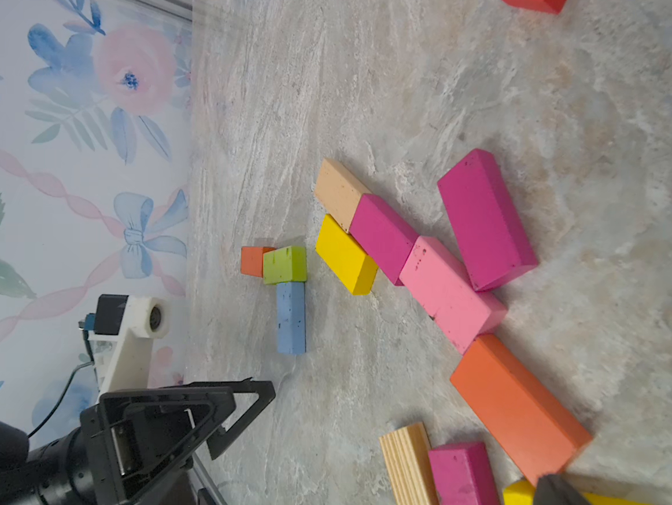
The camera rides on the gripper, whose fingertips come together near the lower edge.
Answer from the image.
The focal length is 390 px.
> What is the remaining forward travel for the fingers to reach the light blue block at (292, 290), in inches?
~9.5 inches
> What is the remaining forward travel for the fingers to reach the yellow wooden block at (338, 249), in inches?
~8.1 inches
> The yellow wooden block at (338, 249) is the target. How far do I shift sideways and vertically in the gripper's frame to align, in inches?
left by 1.0 inches, down by 1.0 inches
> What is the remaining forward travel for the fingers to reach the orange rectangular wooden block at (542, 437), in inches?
~2.2 inches
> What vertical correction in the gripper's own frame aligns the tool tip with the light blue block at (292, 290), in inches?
down by 3.1 inches
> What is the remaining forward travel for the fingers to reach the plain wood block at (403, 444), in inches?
~4.1 inches
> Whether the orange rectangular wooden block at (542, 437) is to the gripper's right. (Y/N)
Y
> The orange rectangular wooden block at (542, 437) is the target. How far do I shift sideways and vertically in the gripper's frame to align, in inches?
right by 2.8 inches, down by 1.7 inches
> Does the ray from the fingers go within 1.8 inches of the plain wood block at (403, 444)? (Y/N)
N
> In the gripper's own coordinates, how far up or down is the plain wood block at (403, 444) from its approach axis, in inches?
down by 4.0 inches
